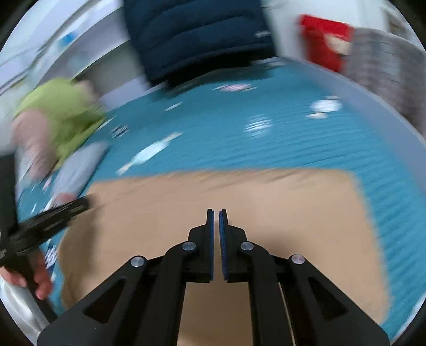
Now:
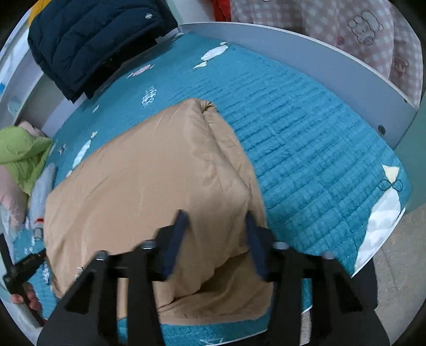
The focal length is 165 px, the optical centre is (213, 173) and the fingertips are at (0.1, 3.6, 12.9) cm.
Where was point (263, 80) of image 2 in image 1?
[388, 164]
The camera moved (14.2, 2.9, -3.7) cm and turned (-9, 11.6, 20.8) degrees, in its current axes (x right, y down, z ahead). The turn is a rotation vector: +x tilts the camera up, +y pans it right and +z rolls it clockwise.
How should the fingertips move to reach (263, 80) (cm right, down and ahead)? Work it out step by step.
Match in image 1: (388, 164)
Lens distortion: too large to triangulate
Depth by eye ≈ 25.3 cm
Right of the camera ≈ 9.1 cm
Down from the camera ≈ -16.7 cm
From the fingertips = (right, down, depth) - fingertips = (9.1, -16.7, 25.3) - (0.1, 3.6, 12.9) = (9.0, -20.3, 12.4) cm
Would closing now pinch that exact spot? no
